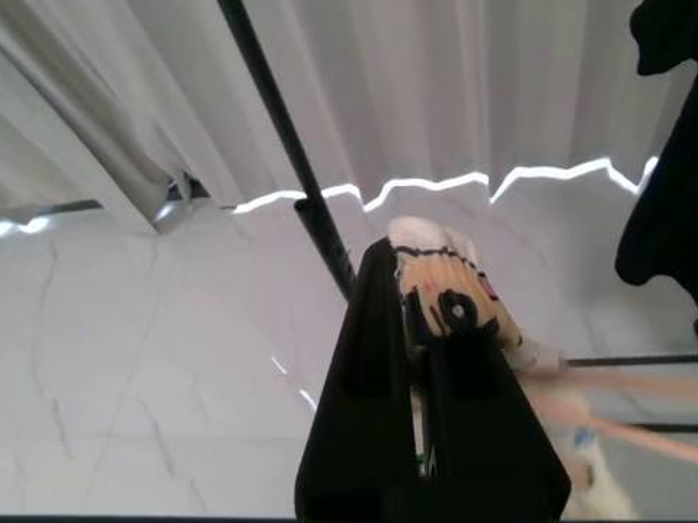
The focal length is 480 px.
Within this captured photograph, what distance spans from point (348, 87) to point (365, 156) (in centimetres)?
25.0

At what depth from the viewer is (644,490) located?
0.973 meters

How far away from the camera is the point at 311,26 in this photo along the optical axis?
1189mm

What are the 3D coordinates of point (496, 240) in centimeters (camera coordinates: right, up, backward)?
(45.6, 6.4, -144.1)

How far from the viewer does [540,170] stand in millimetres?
1509

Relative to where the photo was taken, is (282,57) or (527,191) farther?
(527,191)

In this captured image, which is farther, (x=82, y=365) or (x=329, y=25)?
(x=82, y=365)

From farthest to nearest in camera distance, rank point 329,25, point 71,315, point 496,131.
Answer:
point 71,315 → point 496,131 → point 329,25

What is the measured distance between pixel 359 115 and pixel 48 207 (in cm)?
141.5

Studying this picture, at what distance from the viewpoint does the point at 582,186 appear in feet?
4.799

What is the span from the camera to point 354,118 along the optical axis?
1424 millimetres

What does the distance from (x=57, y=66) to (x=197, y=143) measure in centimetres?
42.1

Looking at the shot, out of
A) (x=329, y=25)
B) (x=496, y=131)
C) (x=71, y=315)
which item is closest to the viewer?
(x=329, y=25)

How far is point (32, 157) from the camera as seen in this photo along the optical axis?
1687mm

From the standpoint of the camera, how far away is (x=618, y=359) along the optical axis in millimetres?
1140

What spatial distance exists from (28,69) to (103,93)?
193 mm

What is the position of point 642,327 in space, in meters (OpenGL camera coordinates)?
(0.748, -0.169, -1.175)

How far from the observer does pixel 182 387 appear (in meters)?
1.404

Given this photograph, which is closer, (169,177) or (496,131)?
(496,131)

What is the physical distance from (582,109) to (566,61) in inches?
6.62

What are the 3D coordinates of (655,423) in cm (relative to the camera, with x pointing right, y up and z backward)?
(69.3, -36.7, -103.7)

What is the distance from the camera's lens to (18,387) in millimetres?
1567

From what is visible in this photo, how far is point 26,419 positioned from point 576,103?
188.6 centimetres
